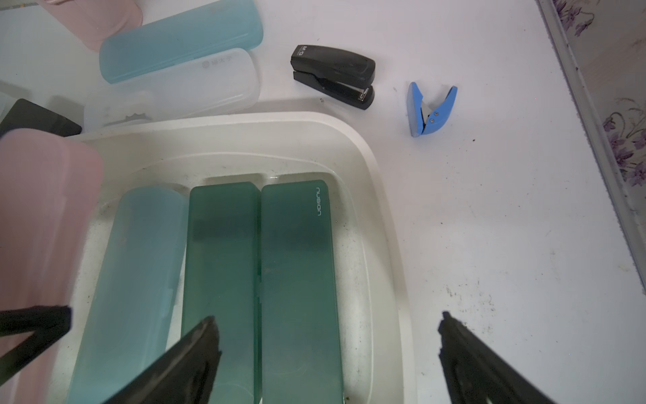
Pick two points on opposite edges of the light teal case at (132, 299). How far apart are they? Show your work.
Real span ~ 8.2 cm
Edge pixels: (95, 289), (173, 310)
Span in pixels = sqrt((173 - 95)**2 + (310 - 289)**2) = 81 px
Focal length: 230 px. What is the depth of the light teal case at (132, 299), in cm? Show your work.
Distance from the camera = focal length * real span / span in pixels = 230 * 8.2 / 81 = 23.3 cm
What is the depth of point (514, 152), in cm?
25.8
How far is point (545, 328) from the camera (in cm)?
21.6
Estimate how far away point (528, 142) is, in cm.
26.0
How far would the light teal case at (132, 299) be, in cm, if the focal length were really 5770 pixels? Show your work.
Distance from the camera = focal length * real span / span in pixels = 5770 * 8.2 / 81 = 584.1 cm
